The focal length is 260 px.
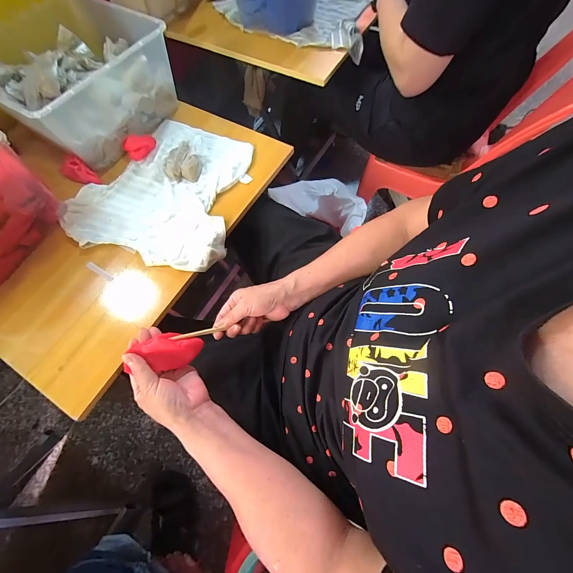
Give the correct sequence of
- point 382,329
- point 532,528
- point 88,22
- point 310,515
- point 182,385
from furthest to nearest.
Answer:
point 88,22 > point 182,385 > point 310,515 > point 382,329 > point 532,528

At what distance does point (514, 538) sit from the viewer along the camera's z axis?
0.124 meters

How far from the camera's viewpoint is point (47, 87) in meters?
0.489

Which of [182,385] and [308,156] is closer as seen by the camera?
[182,385]

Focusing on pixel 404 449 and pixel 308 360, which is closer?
pixel 404 449

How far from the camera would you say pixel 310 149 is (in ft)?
3.532

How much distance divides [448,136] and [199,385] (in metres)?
0.801

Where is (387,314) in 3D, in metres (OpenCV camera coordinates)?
(0.095, 0.026, 0.242)

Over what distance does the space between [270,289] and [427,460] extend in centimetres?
26.8

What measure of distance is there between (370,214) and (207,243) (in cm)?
85.0

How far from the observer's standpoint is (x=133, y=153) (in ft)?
1.700

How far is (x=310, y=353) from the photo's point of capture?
332 mm

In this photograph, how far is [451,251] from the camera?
218 millimetres

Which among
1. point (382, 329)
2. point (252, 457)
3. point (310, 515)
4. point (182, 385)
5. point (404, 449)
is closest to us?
point (404, 449)

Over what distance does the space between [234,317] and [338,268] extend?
0.569 feet

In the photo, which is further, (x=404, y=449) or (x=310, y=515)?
(x=310, y=515)

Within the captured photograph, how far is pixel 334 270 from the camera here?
390 mm

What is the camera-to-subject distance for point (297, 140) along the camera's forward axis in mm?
1006

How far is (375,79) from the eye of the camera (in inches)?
25.51

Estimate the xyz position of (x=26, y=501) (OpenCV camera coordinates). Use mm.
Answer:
(-744, 613, 737)

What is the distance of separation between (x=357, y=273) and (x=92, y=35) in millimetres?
828

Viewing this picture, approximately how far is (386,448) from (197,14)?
994mm

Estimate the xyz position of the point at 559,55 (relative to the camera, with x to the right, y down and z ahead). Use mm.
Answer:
(664, -563, 627)
